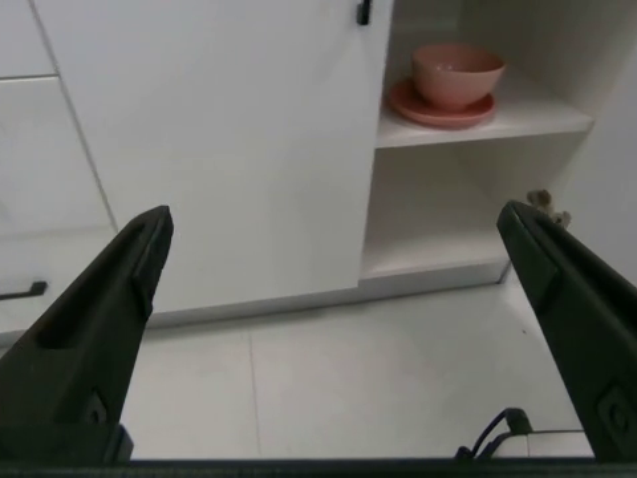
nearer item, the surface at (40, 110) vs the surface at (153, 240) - the surface at (153, 240)
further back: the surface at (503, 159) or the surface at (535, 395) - the surface at (503, 159)
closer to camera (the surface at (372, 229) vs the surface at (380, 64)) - the surface at (380, 64)
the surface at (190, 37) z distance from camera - 49 cm
